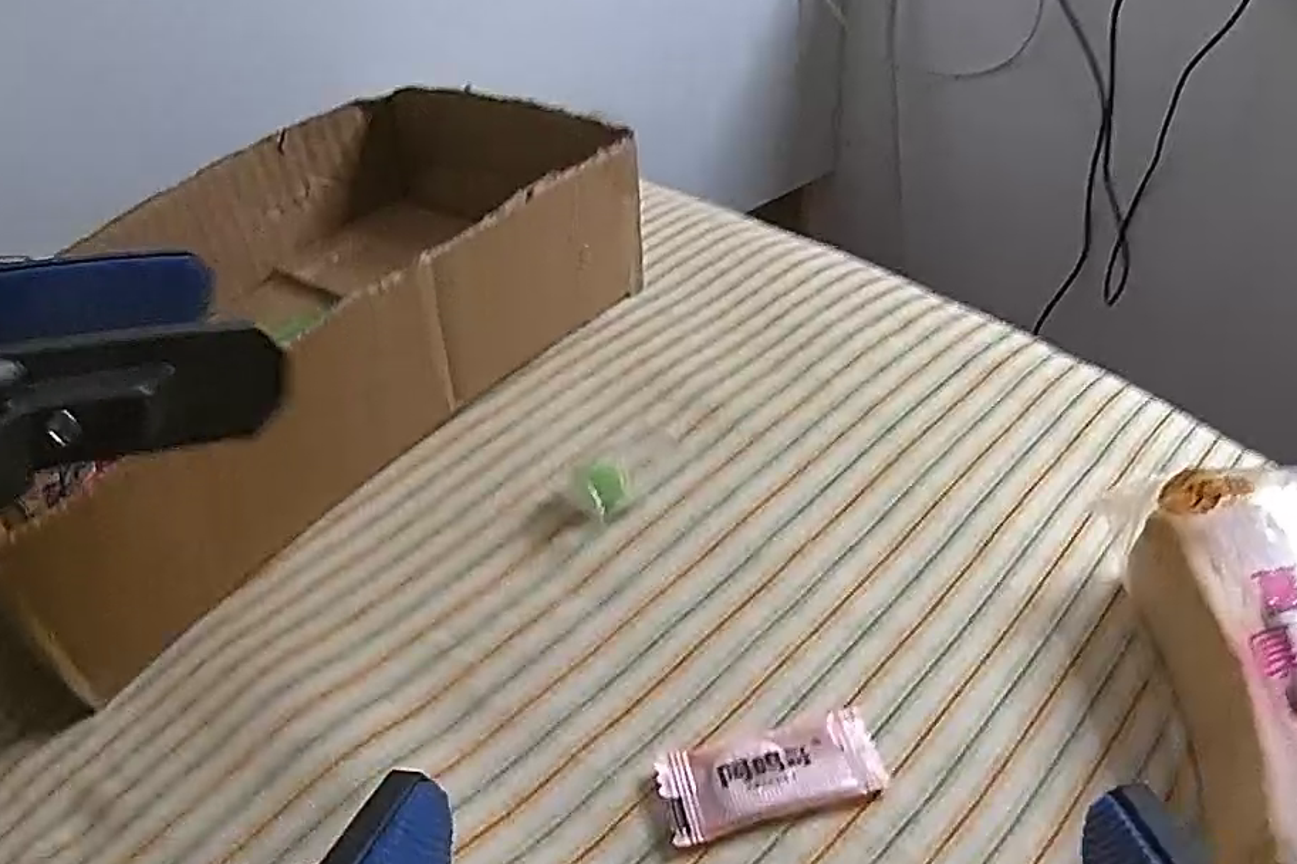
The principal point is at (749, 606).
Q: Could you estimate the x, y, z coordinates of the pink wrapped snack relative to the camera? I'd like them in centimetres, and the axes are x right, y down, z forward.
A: (0.2, 4.8, 18.3)
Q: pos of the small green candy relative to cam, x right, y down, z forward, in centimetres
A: (-4.3, -1.8, 23.6)
